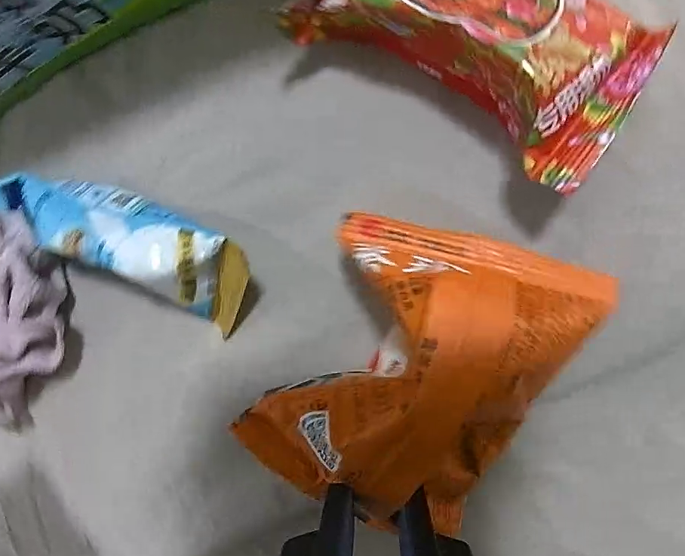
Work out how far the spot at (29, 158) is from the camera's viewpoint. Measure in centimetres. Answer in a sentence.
The spot at (29, 158) is at a depth of 15.9 centimetres.

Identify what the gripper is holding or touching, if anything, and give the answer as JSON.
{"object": "crumpled orange packet", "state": "at the gripper's fingertips, apparently touching or being held"}

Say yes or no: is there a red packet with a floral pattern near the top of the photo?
Yes, a red packet with a floral pattern is near the top right.

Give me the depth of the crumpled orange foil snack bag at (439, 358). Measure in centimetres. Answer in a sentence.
The range from the camera to the crumpled orange foil snack bag at (439, 358) is 8.7 centimetres.

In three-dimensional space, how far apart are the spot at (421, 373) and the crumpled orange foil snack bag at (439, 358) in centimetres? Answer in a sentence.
The estimated distance from the crumpled orange foil snack bag at (439, 358) to the spot at (421, 373) is 0.5 centimetres.

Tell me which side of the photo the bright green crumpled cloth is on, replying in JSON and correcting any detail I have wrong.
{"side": "left", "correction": "The crumpled cloth is pale purple, not bright green."}

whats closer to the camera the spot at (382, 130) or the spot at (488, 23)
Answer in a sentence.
Checking the spot at (382, 130) against the spot at (488, 23), the one with less depth is the spot at (488, 23).

